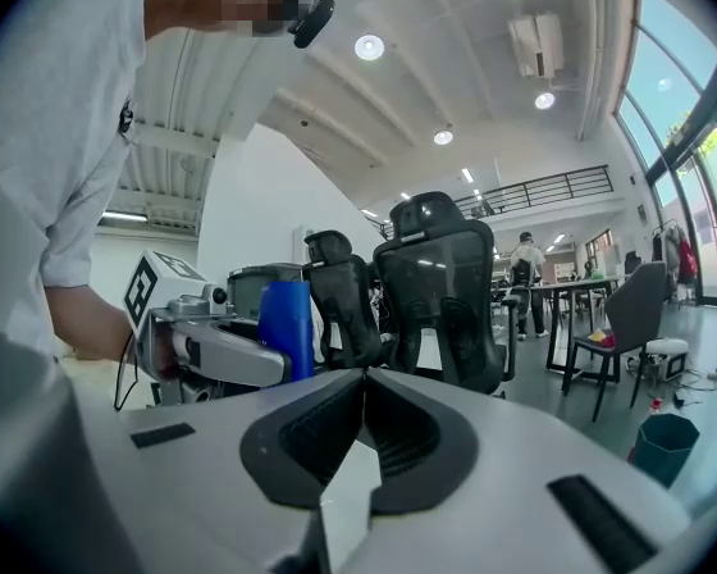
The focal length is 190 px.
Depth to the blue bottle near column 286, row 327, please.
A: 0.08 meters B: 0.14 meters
B

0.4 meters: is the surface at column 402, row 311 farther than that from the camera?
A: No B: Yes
B

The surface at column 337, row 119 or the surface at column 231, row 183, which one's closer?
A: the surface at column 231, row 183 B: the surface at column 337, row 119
A

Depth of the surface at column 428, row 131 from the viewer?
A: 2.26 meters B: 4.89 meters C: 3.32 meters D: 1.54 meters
B

